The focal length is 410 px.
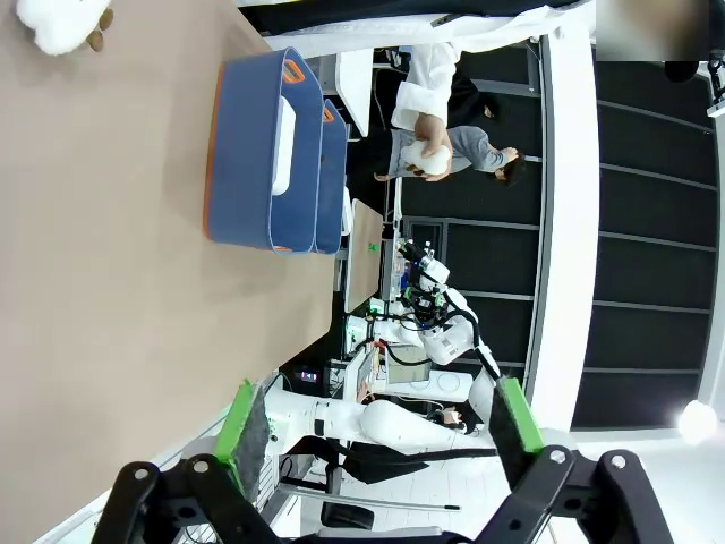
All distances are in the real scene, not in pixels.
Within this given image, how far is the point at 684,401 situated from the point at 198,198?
529.0cm

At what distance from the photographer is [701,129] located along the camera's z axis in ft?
11.745

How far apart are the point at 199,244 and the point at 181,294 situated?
0.073 metres

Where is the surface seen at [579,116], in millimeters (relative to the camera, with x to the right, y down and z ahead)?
(2396, -2037, 3971)

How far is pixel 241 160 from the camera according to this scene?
0.478 metres

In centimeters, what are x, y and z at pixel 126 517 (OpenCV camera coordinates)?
(-6.4, 5.9, 8.3)

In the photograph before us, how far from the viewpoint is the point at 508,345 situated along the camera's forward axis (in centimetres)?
443.9

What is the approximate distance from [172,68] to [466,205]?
4.322m

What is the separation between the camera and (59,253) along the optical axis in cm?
26.3

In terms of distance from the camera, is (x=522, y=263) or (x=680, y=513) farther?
(x=522, y=263)

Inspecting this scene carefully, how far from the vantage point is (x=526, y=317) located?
4.378 meters

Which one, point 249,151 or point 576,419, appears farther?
point 576,419

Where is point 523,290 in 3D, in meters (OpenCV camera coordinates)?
(1.719, -0.035, 4.367)

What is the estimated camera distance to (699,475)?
9.791 feet

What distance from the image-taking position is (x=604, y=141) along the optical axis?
154.14 inches

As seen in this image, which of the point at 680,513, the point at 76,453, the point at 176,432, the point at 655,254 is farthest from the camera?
the point at 655,254

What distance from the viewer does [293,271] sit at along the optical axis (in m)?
0.875

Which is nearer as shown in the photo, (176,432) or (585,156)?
(176,432)

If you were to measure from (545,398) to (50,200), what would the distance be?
4590mm

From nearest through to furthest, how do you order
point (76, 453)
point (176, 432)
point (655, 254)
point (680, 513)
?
point (76, 453)
point (176, 432)
point (680, 513)
point (655, 254)

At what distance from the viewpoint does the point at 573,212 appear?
4028 millimetres

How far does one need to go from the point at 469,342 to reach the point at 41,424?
47.77 inches

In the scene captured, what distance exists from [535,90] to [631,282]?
2481mm
